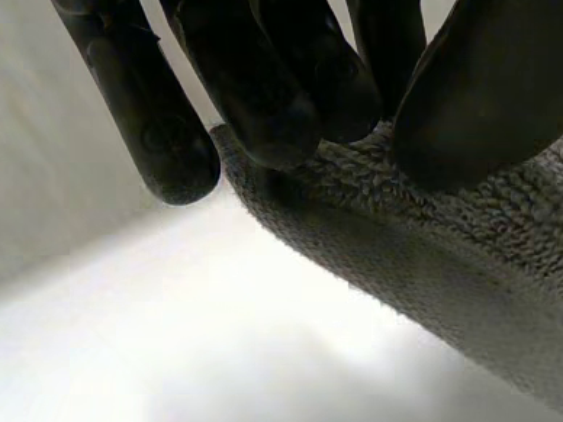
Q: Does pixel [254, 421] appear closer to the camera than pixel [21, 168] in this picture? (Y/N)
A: Y
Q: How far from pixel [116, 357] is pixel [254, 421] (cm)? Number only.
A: 13.6
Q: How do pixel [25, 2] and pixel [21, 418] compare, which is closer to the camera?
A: pixel [21, 418]
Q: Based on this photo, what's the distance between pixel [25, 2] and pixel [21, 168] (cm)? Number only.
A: 14.6
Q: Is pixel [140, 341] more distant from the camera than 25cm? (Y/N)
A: Y
